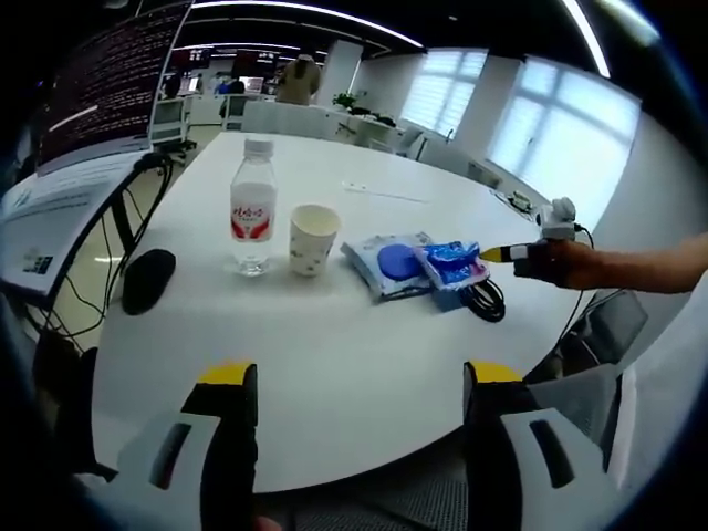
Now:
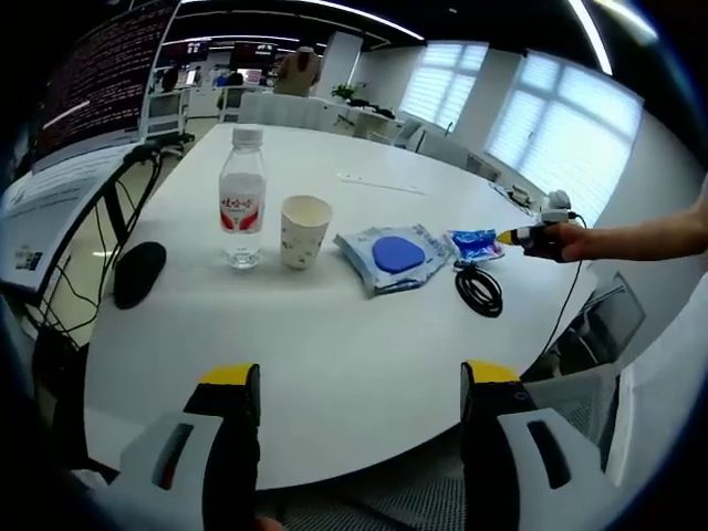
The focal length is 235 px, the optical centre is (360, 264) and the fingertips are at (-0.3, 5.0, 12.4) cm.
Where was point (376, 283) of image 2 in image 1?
[382, 290]
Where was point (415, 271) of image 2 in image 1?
[419, 278]
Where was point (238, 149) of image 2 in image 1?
[249, 160]
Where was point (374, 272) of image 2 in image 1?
[380, 279]
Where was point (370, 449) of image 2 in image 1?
[375, 452]
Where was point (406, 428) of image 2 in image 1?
[411, 431]
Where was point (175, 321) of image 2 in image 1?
[184, 327]
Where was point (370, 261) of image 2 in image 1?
[375, 269]
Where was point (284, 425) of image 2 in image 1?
[287, 429]
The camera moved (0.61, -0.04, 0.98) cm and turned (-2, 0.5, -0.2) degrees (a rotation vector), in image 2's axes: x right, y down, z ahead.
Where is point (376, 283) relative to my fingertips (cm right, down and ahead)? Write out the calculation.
Match in image 1: (382, 290)
Lens distortion: small
Without the rotation = (382, 290) rotated by (2, -0.5, 0.2) degrees = (380, 282)
Parallax in x = 380 - 376 = 4 px, too small to triangulate
Depth ~ 31.2 cm
Right of the camera = (x - centre x) * depth / focal length = (376 - 360) * 31.2 / 235 = 2.1 cm
Down from the camera = (y - centre y) * depth / focal length = (283 - 264) * 31.2 / 235 = 2.5 cm
From the fingertips = (right, down, depth) - fingertips = (2.1, 2.5, 31.2) - (-0.3, 5.0, 12.4) = (2.4, -2.5, 18.8) cm
Between the fingers? no
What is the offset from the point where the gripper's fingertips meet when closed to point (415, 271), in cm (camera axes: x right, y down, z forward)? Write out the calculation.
Match in image 1: (419, 278)
Lens distortion: small
Without the rotation = (419, 278) rotated by (2, -0.5, 0.2) degrees = (417, 270)
Parallax in x = 417 - 415 = 2 px, too small to triangulate
Depth ~ 37.0 cm
Right of the camera = (x - centre x) * depth / focal length = (415 - 360) * 37.0 / 235 = 8.7 cm
Down from the camera = (y - centre y) * depth / focal length = (271 - 264) * 37.0 / 235 = 1.1 cm
From the fingertips = (right, down, depth) - fingertips = (8.7, 1.1, 37.0) - (-0.3, 5.0, 12.4) = (9.0, -3.9, 24.6) cm
Between the fingers? no
